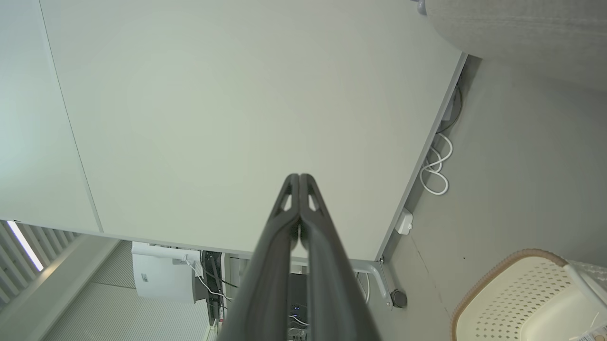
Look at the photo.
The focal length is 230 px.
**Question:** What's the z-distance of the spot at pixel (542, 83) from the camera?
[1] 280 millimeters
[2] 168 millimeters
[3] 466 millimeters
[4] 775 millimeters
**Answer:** [3] 466 millimeters

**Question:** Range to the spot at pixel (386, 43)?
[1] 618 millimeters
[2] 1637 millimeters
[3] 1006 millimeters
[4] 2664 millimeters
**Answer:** [1] 618 millimeters

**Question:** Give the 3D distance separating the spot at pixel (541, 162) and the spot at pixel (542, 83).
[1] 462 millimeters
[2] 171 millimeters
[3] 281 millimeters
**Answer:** [2] 171 millimeters

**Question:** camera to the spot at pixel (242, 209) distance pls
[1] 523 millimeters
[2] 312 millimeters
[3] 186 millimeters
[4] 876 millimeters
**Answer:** [4] 876 millimeters

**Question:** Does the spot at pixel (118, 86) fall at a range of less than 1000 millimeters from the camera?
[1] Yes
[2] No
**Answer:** [1] Yes

